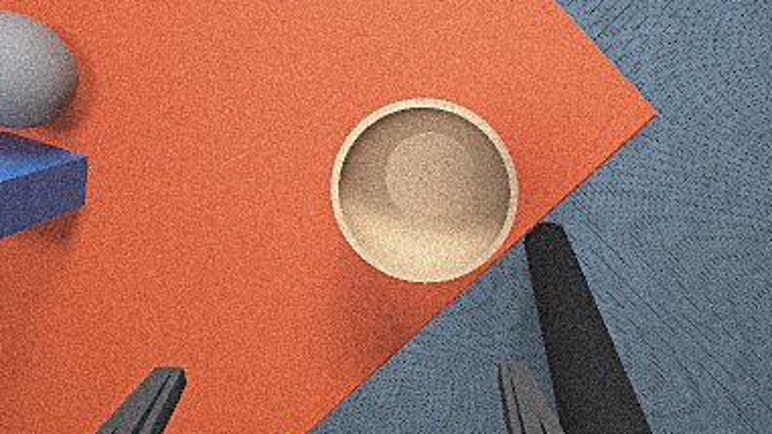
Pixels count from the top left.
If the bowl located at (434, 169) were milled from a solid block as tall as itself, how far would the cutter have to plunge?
Roughly 3.9 centimetres.

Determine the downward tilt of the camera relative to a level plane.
Roughly 71°.

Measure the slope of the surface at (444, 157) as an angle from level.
Roughly 0°.

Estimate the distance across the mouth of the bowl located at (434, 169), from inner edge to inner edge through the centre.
Roughly 8.2 centimetres.

